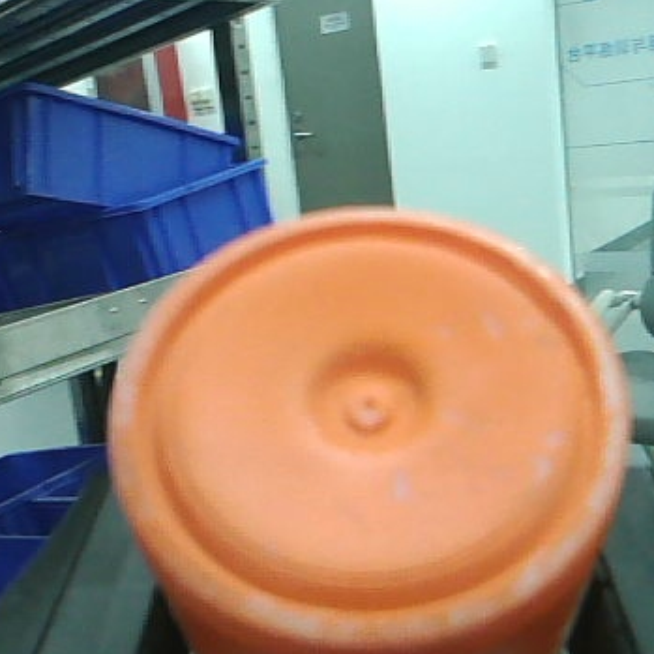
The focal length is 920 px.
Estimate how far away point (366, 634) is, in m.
0.071
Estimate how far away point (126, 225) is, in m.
1.579
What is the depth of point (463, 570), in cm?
7.2
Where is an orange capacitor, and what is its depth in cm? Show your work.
Pixel: (370, 418)
Edges: (115, 485), (619, 485)
Apparent size = 619 - 115 = 504 px
Actual size ≈ 4.2 cm
Distance = focal length × actual size / apparent size = 920 × 4.2 / 504 = 7.7 cm
